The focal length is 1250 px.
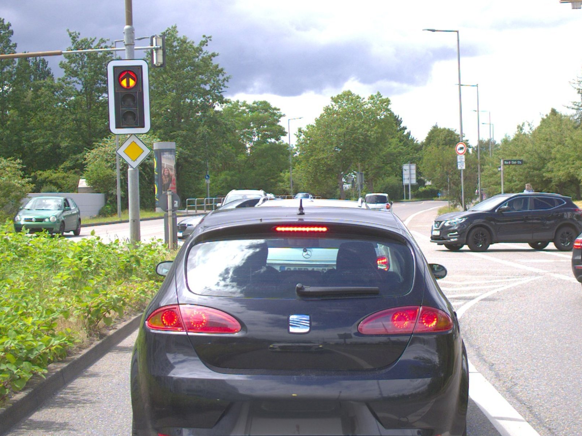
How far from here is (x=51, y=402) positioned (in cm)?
897

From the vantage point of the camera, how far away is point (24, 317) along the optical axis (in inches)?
401

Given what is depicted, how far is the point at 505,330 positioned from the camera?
46.9 feet

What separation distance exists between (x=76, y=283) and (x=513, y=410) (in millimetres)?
7327

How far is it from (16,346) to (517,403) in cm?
372

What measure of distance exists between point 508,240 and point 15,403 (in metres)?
26.7

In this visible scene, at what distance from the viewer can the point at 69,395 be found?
9.54 meters

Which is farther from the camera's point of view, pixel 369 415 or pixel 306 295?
pixel 306 295

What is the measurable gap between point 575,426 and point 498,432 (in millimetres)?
679

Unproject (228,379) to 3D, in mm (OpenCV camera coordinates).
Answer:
(-297, 764, 5926)

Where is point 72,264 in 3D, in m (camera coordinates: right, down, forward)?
(-2.77, 0.58, 15.88)

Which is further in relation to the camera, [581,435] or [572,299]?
[572,299]

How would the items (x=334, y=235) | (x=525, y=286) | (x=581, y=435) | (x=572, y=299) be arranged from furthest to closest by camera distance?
(x=525, y=286) > (x=572, y=299) > (x=581, y=435) > (x=334, y=235)

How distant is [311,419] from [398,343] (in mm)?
549

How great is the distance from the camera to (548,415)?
345 inches

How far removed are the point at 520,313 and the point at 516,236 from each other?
17763 mm

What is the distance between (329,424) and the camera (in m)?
5.84

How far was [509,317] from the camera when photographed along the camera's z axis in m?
15.8

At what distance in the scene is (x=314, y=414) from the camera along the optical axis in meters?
5.91

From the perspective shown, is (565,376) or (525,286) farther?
(525,286)

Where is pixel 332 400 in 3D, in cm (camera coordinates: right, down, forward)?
(19, 85, 582)

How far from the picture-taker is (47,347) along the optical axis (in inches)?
354

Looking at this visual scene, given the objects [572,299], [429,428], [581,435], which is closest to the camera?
[429,428]
